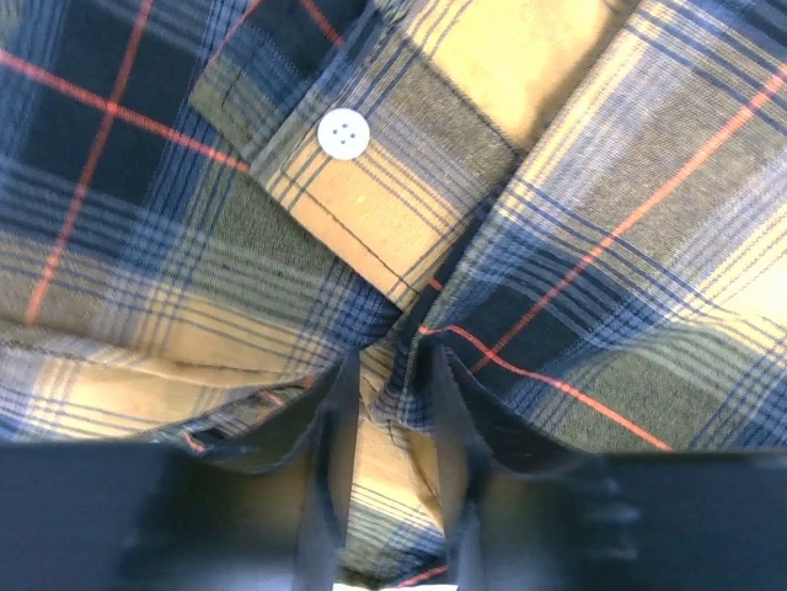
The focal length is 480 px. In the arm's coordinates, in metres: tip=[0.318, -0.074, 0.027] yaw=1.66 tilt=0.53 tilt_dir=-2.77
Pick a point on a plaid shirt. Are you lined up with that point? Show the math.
Plaid shirt: pixel (194, 261)
Spot straight below the gripper: (394, 357)
Offset right in the picture ~ -0.054 m
Offset up in the picture ~ 0.032 m
Picture right, in the arm's axes = (cos(yaw), sin(yaw)) = (cos(1.66), sin(1.66)) = (-0.089, 0.996)
Picture up, in the arm's axes = (-sin(yaw), cos(yaw)) = (-0.996, -0.089)
Move = offset right * picture right + offset up * picture up = -0.054 * (-0.089, 0.996) + 0.032 * (-0.996, -0.089) = (-0.027, -0.057) m
Target = tip + move = (0.318, -0.074) + (-0.027, -0.057) = (0.291, -0.131) m
Distance to move = sqrt((-0.027)**2 + (-0.057)**2) = 0.063 m
Lined up (within 0.02 m)? 0.063 >= 0.02, so no
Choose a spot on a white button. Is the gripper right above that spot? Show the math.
White button: pixel (342, 132)
Spot straight below the gripper: (394, 357)
Offset right in the picture ~ -0.011 m
Offset up in the picture ~ 0.066 m
Picture right, in the arm's axes = (cos(yaw), sin(yaw)) = (cos(1.66), sin(1.66)) = (-0.089, 0.996)
Picture up, in the arm's axes = (-sin(yaw), cos(yaw)) = (-0.996, -0.089)
Move = offset right * picture right + offset up * picture up = -0.011 * (-0.089, 0.996) + 0.066 * (-0.996, -0.089) = (-0.065, -0.017) m
Target = tip + move = (0.318, -0.074) + (-0.065, -0.017) = (0.253, -0.091) m
Distance to move = sqrt((-0.065)**2 + (-0.017)**2) = 0.067 m
Lined up (within 0.02 m)? 0.067 >= 0.02, so no
